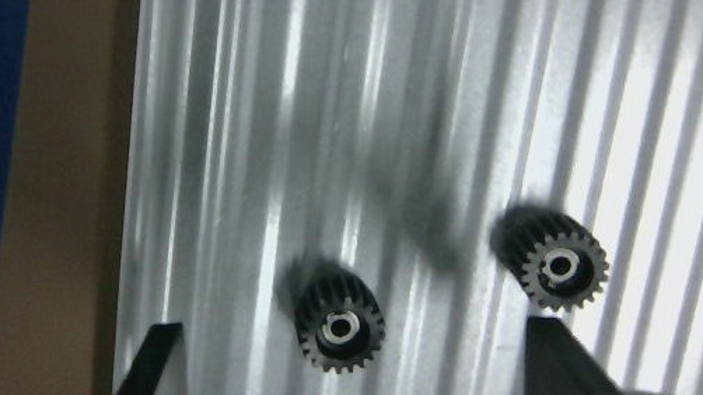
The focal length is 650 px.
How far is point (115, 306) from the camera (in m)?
0.168
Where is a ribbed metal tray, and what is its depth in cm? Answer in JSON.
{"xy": [439, 3], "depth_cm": 15.5}
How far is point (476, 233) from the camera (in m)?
0.166
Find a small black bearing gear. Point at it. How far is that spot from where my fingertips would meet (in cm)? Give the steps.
Where the fingertips would meet: at (353, 346), depth ≈ 16.0 cm
Small black bearing gear: at (339, 324), depth ≈ 16.2 cm
Forward = object depth − fingertip depth = 16.2 − 16.0 = 0.2 cm
Right of the fingertips ≈ -0.3 cm
Down from the fingertips ≈ -0.5 cm
Distance = √(forward² + right² + down²) = √(0.2² + (-0.3)² + (-0.5)²) = 0.6 cm
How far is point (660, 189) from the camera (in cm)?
16.5
